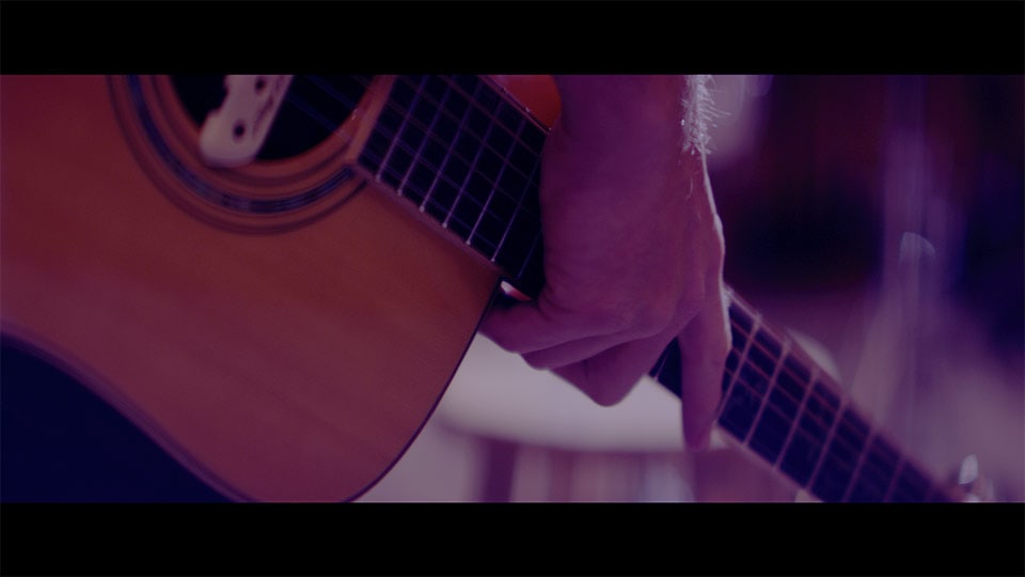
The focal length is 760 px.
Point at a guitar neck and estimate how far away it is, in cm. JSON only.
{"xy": [504, 225], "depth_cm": 48.0}
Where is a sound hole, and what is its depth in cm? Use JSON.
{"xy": [293, 115], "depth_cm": 42.3}
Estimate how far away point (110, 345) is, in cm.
40.2
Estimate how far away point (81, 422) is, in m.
0.407
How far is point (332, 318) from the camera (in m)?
0.448
